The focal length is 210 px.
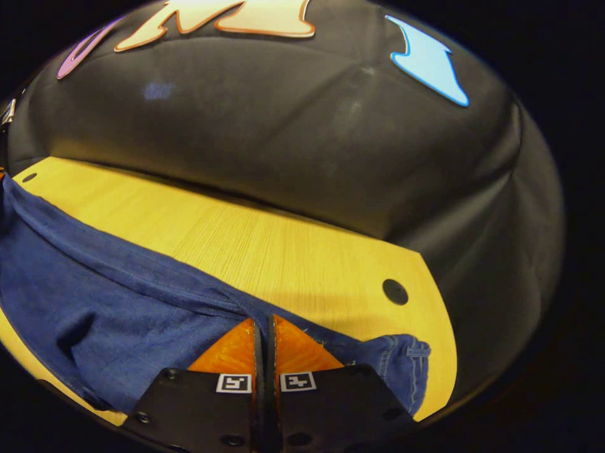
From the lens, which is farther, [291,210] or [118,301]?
[291,210]

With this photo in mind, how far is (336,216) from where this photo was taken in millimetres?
379

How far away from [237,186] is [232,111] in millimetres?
146

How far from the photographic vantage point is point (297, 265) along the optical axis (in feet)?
0.878

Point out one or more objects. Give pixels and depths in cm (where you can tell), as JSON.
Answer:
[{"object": "jeans", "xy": [69, 284]}, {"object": "waistband", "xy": [403, 365]}, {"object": "black cloth wall", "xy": [270, 138], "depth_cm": 27.7}]

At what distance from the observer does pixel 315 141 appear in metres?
0.286

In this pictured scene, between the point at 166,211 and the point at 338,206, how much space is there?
0.291 m

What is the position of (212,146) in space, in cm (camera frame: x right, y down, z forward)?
(-13.6, -14.5, 27.4)

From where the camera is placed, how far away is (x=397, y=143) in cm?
29.3

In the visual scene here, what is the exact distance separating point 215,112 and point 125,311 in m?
0.311

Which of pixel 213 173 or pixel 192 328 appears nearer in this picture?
pixel 192 328

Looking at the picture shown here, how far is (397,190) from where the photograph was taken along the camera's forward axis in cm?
35.3

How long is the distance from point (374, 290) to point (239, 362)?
246mm

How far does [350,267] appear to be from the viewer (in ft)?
1.003

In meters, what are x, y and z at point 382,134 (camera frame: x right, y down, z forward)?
(0.139, -0.167, 0.283)

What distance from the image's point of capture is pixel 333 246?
33.5 centimetres

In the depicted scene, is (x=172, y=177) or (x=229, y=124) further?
(x=172, y=177)

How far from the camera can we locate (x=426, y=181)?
345 millimetres
